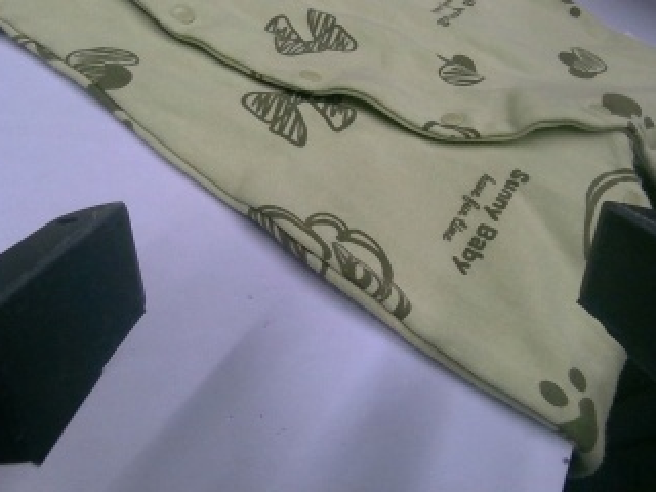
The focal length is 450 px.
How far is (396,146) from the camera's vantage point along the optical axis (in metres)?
0.17

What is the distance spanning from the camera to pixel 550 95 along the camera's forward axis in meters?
0.18

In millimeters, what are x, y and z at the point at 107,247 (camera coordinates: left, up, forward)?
(38, 0, 77)

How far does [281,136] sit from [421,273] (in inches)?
2.77

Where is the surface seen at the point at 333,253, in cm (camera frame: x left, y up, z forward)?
(-0.2, -0.2, 13.9)

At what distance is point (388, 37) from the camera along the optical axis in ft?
0.70

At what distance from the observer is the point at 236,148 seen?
156mm

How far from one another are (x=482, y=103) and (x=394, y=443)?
14.2cm

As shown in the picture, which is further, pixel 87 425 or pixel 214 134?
pixel 214 134

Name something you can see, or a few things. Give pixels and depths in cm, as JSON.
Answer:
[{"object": "leg", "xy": [480, 255], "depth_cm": 14.9}]

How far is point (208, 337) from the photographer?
12.2 centimetres

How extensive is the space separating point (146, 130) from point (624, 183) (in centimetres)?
17.8

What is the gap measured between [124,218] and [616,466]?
0.22 m

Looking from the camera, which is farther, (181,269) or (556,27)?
(556,27)

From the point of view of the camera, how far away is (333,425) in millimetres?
115

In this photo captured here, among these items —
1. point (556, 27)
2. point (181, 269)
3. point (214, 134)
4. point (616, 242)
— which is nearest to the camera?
point (616, 242)

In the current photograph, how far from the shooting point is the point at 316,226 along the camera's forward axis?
143 mm

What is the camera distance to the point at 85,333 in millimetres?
70
